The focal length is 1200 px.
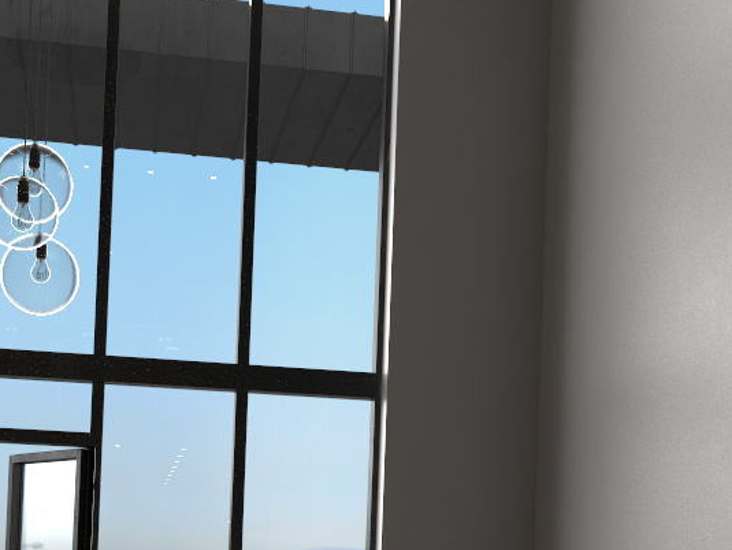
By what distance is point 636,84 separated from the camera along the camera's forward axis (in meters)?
6.55

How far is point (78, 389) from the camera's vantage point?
7.15 m

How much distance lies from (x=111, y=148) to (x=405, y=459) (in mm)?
2550

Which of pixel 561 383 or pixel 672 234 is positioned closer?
pixel 672 234

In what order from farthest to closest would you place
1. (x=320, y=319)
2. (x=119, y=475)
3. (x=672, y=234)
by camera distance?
(x=320, y=319) → (x=119, y=475) → (x=672, y=234)

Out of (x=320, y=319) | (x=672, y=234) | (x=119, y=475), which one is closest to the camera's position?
(x=672, y=234)

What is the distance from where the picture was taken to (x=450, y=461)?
7.22m

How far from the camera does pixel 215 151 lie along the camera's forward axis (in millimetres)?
7667

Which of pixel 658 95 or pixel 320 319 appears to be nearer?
pixel 658 95

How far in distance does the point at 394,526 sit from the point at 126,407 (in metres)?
1.77

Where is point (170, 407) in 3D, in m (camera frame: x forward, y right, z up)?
(7.23, -1.18, -0.78)

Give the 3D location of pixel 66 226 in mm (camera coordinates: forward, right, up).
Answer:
(7368, -1800, 286)

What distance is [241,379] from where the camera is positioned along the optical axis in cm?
725

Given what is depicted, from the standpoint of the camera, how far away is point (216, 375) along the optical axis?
7230mm

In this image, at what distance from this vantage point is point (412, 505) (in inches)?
280

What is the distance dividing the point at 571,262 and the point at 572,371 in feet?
2.14

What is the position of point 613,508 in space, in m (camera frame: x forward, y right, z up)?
(6.13, 1.28, -1.19)

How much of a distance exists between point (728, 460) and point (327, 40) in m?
4.07

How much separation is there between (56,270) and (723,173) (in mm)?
3097

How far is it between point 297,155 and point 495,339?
1683 mm

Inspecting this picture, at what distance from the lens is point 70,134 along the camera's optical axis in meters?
7.51

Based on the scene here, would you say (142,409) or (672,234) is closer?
(672,234)

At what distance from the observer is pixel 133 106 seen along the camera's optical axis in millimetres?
7630
